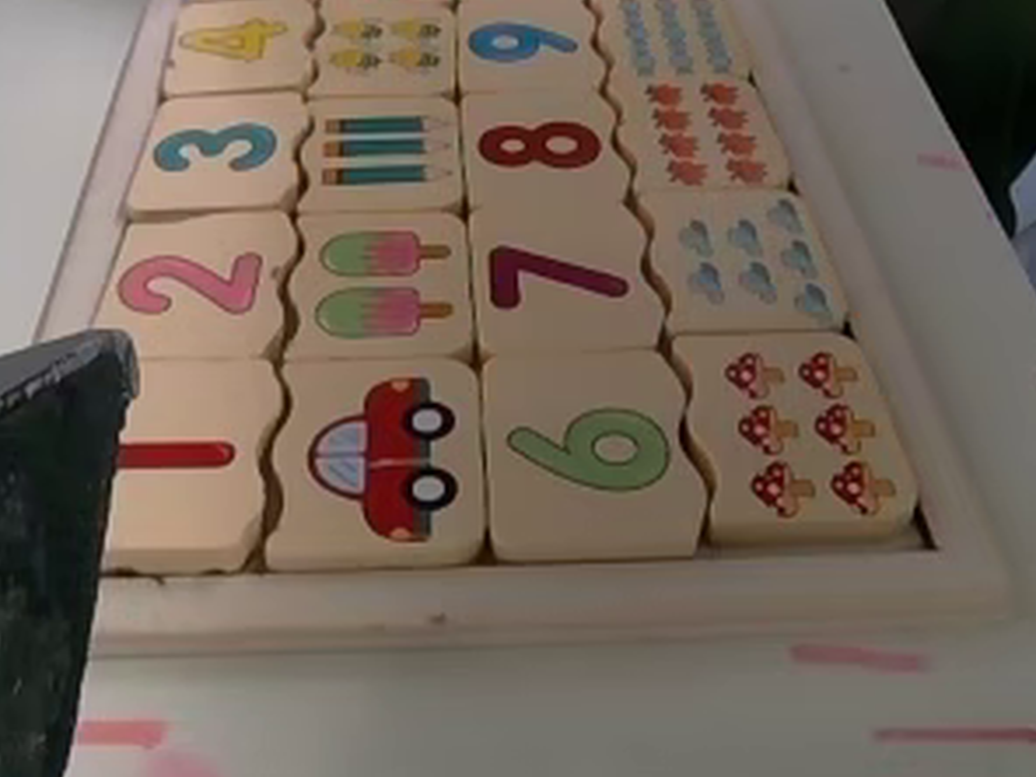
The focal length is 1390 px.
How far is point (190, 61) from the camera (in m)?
0.272
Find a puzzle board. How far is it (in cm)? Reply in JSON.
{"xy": [589, 358], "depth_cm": 20.1}
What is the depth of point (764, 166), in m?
0.242
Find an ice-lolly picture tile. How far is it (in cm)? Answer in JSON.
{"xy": [379, 453], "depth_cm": 18.7}
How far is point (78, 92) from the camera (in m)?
0.270
